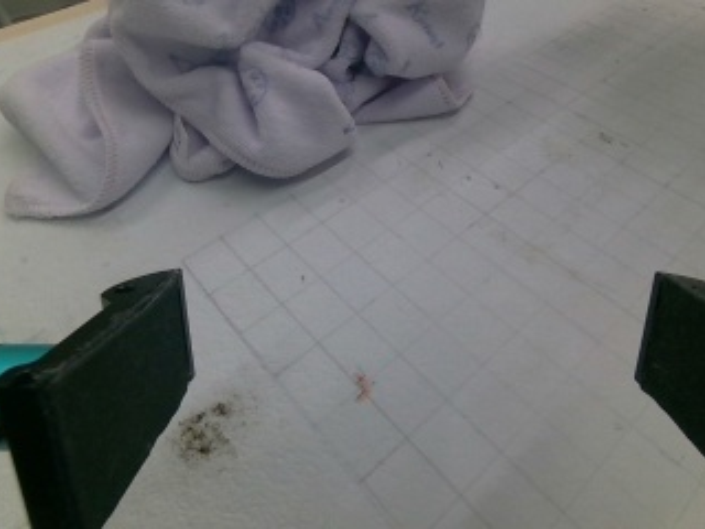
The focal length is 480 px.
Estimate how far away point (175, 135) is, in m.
0.238
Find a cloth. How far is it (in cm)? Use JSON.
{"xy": [228, 82], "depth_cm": 21.9}
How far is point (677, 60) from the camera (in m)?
0.301
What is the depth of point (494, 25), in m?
0.331
